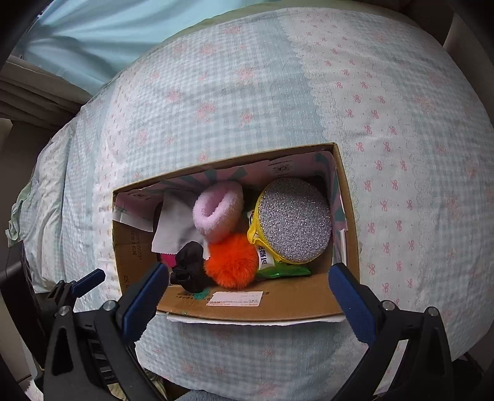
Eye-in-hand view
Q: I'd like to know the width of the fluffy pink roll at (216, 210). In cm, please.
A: approximately 7.5 centimeters
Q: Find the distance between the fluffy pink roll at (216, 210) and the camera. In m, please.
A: approximately 0.221 meters
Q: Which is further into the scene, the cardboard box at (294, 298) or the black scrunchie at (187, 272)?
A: the black scrunchie
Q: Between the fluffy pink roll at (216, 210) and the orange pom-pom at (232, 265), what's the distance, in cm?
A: approximately 6.7 centimeters
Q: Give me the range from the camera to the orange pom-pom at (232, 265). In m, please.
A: approximately 0.221 meters
